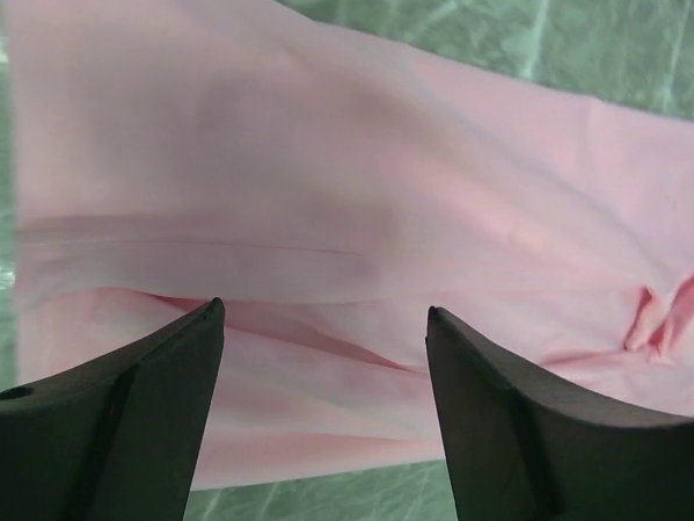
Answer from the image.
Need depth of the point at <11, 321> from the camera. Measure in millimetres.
Roughly 168 millimetres.
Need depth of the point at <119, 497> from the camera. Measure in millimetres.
Roughly 81 millimetres.
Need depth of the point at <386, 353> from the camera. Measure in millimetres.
Roughly 247 millimetres.
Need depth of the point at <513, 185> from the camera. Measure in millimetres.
Roughly 246 millimetres.
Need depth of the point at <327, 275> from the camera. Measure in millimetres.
Roughly 218 millimetres.
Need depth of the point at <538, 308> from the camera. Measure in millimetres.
Roughly 283 millimetres.
